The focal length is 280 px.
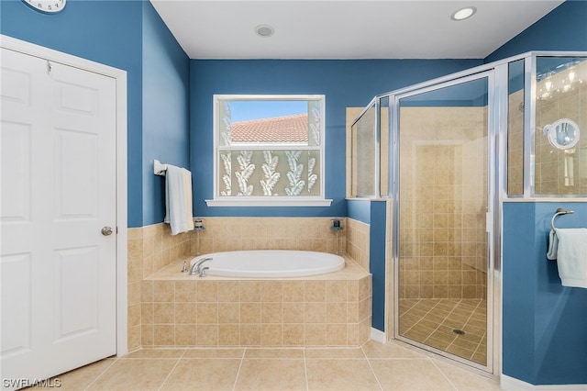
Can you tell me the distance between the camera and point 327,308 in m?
2.08

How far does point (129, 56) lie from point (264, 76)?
1.38 m

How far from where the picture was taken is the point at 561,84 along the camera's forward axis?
64.2 inches

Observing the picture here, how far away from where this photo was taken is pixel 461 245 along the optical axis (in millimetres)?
2041

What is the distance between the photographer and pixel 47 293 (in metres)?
1.73

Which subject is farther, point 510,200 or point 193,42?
point 193,42

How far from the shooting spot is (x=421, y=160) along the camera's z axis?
2.19 meters

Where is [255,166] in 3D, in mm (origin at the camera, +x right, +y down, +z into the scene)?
(-432, -328, 3166)

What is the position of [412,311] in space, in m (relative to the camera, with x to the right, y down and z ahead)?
(0.93, 0.91, 2.18)

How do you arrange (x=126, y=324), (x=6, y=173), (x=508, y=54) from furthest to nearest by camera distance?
(x=508, y=54) > (x=126, y=324) > (x=6, y=173)

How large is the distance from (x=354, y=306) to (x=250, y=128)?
2.13m

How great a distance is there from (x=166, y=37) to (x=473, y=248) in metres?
3.00

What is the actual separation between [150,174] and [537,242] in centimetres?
261

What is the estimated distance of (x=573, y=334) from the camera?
1.59 m

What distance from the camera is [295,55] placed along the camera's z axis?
2965 mm

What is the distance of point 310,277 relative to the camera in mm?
2115

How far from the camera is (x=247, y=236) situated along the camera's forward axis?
306cm

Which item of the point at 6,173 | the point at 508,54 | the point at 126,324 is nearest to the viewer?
the point at 6,173

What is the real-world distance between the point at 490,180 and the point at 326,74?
1.99 metres

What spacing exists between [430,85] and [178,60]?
2.30m

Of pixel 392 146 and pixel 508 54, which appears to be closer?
pixel 392 146

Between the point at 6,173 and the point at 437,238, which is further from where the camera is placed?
the point at 437,238

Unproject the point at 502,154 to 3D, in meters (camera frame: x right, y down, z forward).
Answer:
(1.28, -0.25, 1.71)
